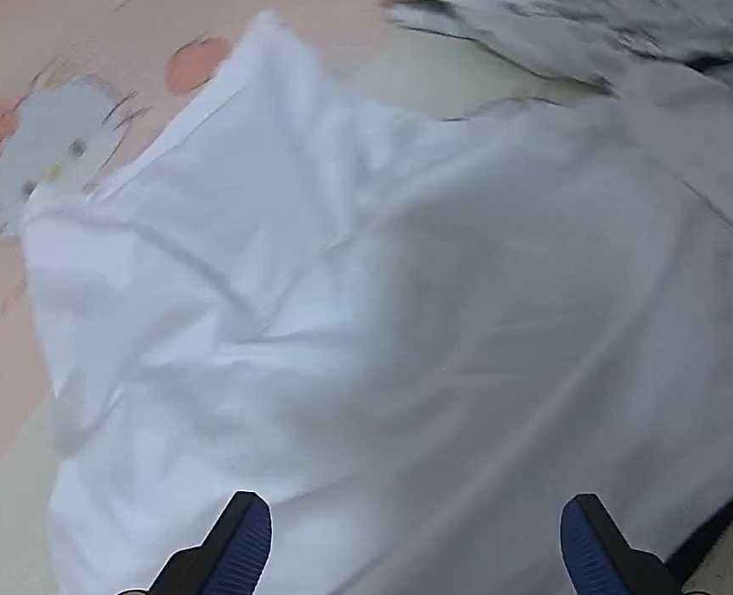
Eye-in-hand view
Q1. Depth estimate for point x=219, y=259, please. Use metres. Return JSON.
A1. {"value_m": 0.291}

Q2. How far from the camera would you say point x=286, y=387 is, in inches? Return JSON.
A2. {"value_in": 9.0}

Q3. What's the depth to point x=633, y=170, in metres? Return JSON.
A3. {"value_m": 0.239}

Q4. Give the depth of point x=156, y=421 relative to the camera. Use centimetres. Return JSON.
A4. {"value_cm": 25.0}

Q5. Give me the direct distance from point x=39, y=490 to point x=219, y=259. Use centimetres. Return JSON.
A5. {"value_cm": 19.1}

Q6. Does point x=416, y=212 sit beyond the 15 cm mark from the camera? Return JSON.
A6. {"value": true}

